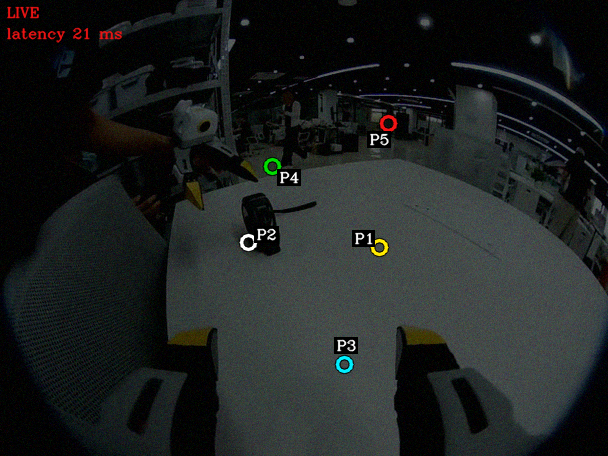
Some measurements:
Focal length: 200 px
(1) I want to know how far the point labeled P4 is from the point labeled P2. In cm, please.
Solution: 365.9 cm
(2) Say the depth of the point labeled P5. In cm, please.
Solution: 521.5 cm
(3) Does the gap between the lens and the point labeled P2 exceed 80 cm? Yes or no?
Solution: No
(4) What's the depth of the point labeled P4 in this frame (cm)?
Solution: 372.4 cm
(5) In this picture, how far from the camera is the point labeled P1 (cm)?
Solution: 34.7 cm
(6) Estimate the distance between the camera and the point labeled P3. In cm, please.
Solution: 17.7 cm
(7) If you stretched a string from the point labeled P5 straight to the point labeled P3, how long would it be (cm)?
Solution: 667.2 cm
